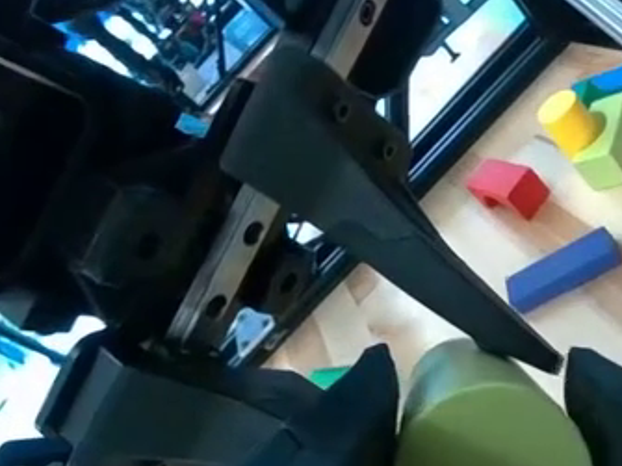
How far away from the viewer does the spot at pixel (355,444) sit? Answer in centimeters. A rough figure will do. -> 7 centimeters
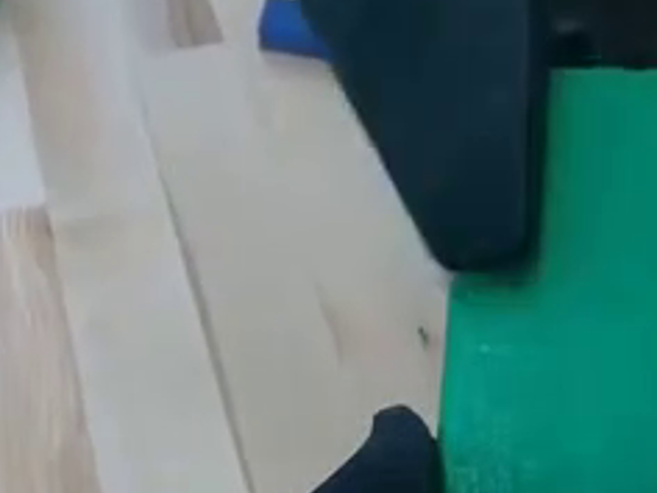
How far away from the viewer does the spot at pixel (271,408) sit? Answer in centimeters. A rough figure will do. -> 32 centimeters
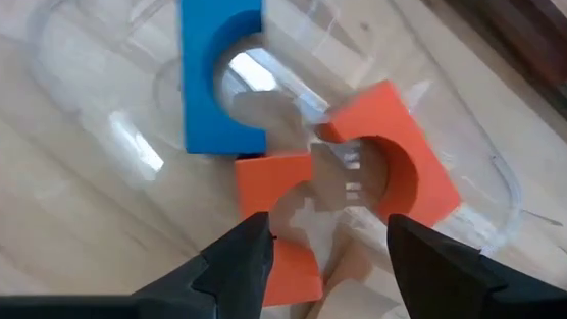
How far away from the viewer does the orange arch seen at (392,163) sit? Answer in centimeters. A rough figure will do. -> 15 centimeters
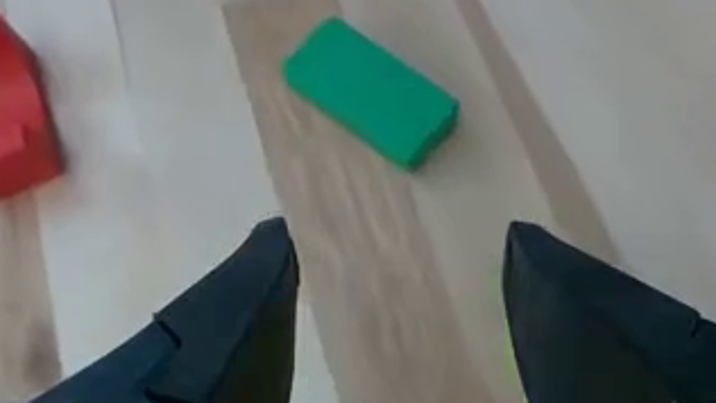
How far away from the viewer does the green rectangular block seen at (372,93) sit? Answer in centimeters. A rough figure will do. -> 26 centimeters
